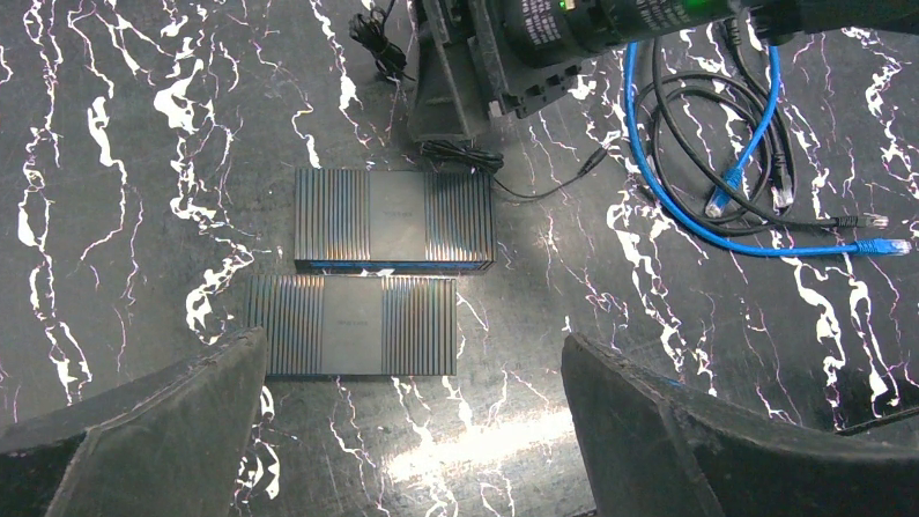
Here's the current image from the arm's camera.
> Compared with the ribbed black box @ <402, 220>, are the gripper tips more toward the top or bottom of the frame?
bottom
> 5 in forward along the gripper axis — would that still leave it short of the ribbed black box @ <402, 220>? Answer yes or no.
yes
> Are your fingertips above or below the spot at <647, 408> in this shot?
above
